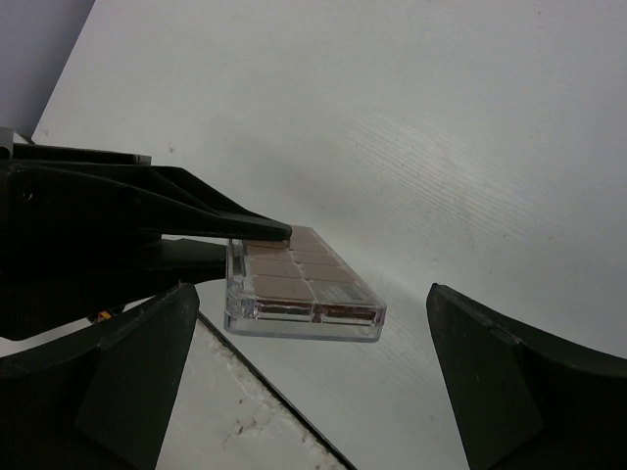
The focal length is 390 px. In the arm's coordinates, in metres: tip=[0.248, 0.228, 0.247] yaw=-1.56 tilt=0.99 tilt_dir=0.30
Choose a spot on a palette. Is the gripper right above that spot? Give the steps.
Palette: at (304, 288)
Spot straight below the gripper: (310, 287)
Error right in the picture ≈ 0.008 m
Error up in the picture ≈ 0.002 m
Picture right, in the arm's axes = (cos(yaw), sin(yaw)) = (cos(-1.56), sin(-1.56)) = (0.011, -1.000)
Picture up, in the arm's axes = (-sin(yaw), cos(yaw)) = (1.000, 0.011)
Move = error right * picture right + error up * picture up = 0.008 * (0.011, -1.000) + 0.002 * (1.000, 0.011) = (0.002, -0.008) m
Target = tip + move = (0.248, 0.228) + (0.002, -0.008) = (0.250, 0.220) m
Length of the move = sqrt(0.002^2 + (-0.008)^2) = 0.008 m
Lined up (within 0.02 m)? 0.008 < 0.02, so yes
